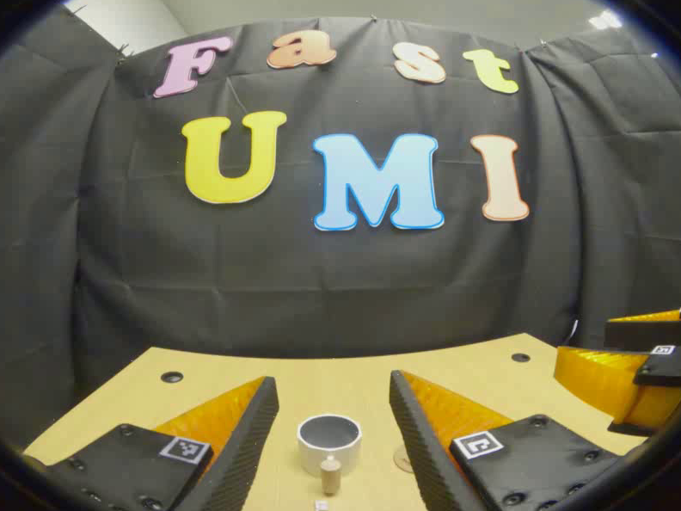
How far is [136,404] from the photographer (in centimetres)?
36.6

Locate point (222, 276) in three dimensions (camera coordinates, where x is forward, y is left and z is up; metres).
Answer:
(0.737, 0.338, -0.070)

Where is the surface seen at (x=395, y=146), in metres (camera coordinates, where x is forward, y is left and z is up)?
(0.763, -0.169, 0.372)

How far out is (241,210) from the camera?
0.739m

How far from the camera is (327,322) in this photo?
30.41 inches

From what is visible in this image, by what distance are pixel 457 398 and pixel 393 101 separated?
0.922m

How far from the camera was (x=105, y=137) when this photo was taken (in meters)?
0.660

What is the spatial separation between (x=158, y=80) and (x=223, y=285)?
37.13 inches

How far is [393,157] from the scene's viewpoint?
2.506ft

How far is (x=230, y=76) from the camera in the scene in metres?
0.704

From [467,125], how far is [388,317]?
747 mm

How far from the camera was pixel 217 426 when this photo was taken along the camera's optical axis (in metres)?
0.080

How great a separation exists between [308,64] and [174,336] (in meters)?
1.121

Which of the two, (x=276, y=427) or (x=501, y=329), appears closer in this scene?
(x=276, y=427)

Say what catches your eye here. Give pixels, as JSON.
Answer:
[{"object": "cup", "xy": [329, 442]}]

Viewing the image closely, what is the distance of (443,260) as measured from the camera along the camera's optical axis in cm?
79.0

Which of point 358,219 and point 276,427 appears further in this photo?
point 358,219
